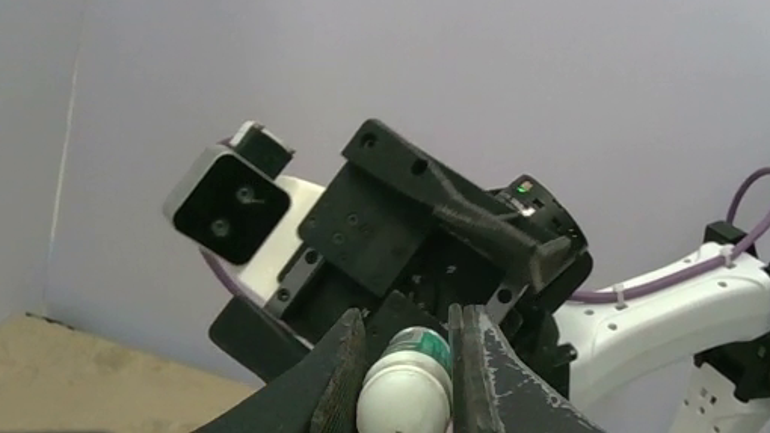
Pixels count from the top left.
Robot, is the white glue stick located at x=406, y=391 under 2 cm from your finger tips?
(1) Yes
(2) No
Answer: 2
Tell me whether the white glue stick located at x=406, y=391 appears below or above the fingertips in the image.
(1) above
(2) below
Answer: 2
